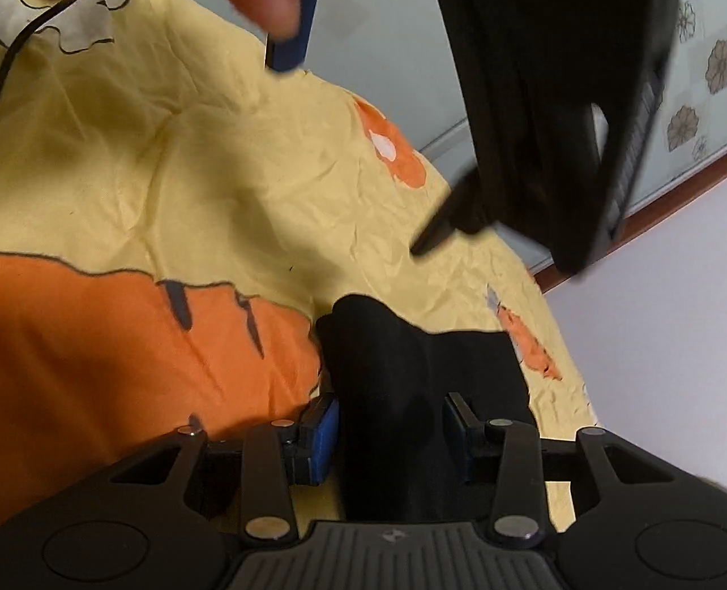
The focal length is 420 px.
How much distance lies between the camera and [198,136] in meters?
0.178

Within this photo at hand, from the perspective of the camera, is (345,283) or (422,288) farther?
(422,288)

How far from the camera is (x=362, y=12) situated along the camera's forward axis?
1.724 ft

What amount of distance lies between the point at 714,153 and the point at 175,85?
1.578 metres

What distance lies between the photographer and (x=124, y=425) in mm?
93

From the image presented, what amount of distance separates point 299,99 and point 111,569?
0.290 meters

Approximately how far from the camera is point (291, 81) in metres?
0.279

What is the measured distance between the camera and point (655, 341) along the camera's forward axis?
109.8cm

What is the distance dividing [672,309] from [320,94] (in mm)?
1297

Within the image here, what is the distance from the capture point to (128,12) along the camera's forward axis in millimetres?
172

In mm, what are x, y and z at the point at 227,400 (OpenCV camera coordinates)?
(-42, 32, 123)

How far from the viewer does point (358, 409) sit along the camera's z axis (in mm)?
144

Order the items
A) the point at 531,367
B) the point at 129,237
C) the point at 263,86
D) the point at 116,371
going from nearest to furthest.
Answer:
the point at 116,371 < the point at 129,237 < the point at 263,86 < the point at 531,367

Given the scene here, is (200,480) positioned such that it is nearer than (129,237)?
Yes

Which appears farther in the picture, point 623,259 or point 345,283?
point 623,259

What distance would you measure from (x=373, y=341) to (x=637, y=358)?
130.2 cm

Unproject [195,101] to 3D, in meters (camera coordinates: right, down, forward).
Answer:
(-0.087, -0.099, 0.189)

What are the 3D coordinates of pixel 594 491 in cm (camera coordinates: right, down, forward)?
(4.2, 3.6, 6.3)

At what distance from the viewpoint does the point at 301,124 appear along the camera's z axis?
10.03 inches

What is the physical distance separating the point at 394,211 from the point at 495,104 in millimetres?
209

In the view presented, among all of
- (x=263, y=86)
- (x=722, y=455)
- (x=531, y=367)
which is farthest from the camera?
(x=722, y=455)

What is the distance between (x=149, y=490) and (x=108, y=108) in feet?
0.491

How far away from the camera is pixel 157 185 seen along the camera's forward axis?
146 millimetres
